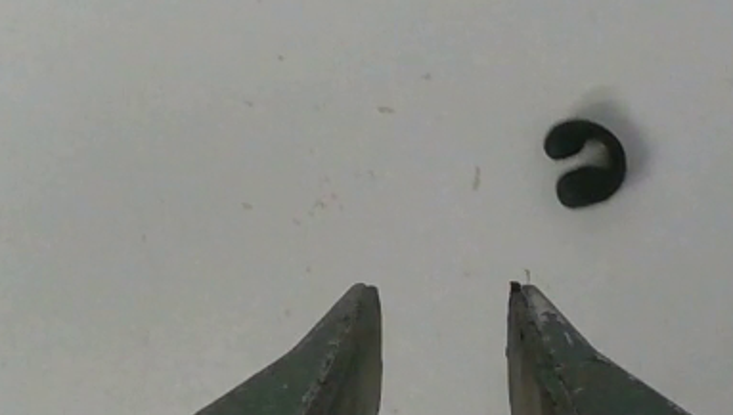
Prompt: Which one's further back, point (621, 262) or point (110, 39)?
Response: point (110, 39)

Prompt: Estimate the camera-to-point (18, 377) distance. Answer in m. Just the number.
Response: 0.349

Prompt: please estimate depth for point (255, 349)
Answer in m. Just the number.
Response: 0.301

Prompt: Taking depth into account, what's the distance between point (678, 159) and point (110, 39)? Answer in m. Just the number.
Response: 0.205

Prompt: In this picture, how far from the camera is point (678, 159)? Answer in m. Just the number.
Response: 0.234

